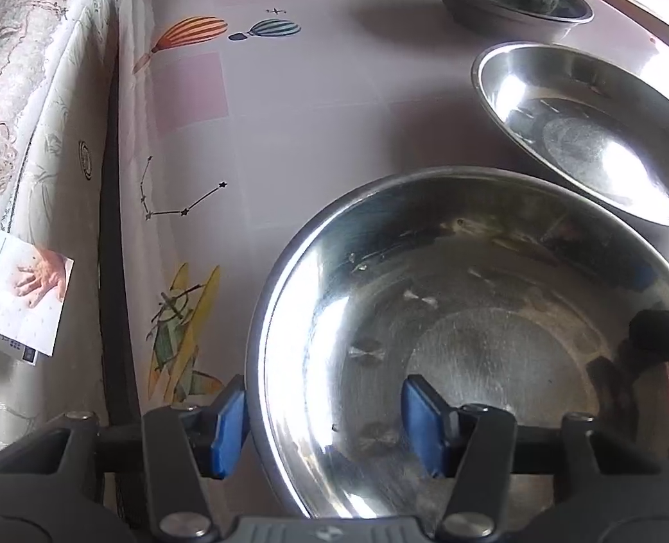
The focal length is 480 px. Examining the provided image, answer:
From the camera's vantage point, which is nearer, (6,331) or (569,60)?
(6,331)

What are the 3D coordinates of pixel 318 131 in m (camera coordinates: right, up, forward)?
(-0.009, 0.085, 0.282)

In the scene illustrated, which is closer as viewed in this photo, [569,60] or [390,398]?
[390,398]

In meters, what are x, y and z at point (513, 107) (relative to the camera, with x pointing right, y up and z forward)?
(0.125, 0.114, 0.305)

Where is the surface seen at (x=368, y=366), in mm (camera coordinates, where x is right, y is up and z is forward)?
(12, -34, 170)

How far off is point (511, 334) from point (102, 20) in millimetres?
758

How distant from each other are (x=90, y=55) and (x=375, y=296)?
0.554m

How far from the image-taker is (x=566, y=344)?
0.600 feet

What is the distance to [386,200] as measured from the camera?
18.0 cm

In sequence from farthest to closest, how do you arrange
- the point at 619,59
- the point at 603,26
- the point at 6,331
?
the point at 603,26 → the point at 619,59 → the point at 6,331

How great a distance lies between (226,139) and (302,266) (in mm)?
145

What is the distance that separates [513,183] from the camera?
0.187 m

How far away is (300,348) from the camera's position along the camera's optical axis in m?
0.162

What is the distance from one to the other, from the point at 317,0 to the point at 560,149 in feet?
0.932

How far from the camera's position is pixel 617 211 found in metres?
0.210

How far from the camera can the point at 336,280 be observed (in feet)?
0.583

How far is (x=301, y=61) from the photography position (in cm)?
33.9

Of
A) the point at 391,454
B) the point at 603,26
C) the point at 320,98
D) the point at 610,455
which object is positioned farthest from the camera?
the point at 603,26

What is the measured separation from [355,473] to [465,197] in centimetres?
11.6

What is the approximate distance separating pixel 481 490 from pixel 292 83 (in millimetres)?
304

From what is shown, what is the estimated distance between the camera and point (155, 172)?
10.65 inches

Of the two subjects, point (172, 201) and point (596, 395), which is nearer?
point (596, 395)

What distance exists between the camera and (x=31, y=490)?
60 millimetres
